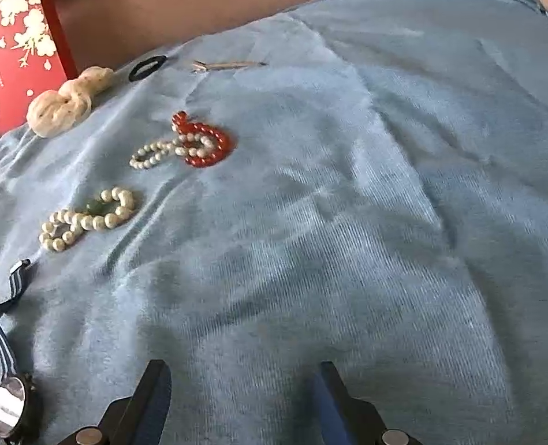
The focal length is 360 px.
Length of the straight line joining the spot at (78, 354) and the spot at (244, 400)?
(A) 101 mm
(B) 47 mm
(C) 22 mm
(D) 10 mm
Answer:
(A)
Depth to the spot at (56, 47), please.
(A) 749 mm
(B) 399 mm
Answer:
(B)
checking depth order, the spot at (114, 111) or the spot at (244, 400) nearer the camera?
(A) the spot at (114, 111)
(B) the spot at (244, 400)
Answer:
(B)
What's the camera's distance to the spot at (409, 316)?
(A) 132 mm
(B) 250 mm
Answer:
(A)
